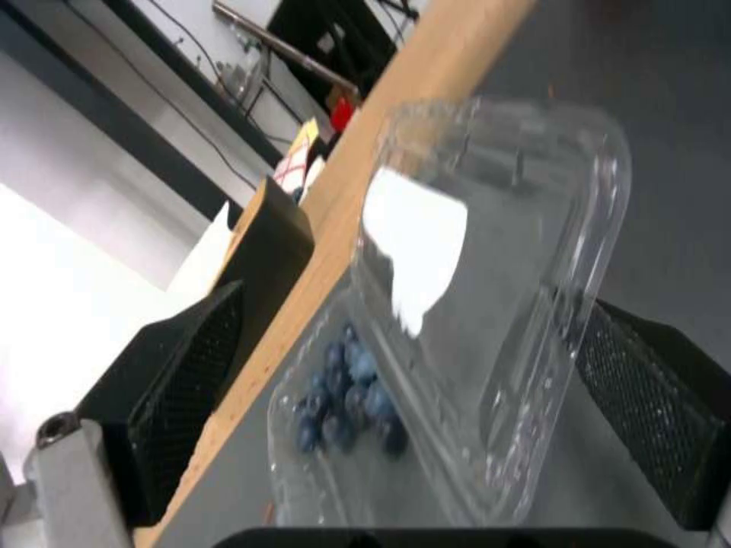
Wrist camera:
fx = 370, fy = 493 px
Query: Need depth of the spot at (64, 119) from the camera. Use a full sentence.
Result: The spot at (64, 119) lies at roughly 60.4 cm from the camera.
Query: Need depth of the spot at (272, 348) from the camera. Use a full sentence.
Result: The spot at (272, 348) lies at roughly 42.6 cm from the camera.
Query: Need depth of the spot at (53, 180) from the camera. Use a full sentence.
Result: The spot at (53, 180) lies at roughly 52.9 cm from the camera.
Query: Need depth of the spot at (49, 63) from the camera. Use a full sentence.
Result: The spot at (49, 63) lies at roughly 54.5 cm from the camera.
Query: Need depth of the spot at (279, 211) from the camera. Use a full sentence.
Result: The spot at (279, 211) lies at roughly 43.5 cm from the camera.
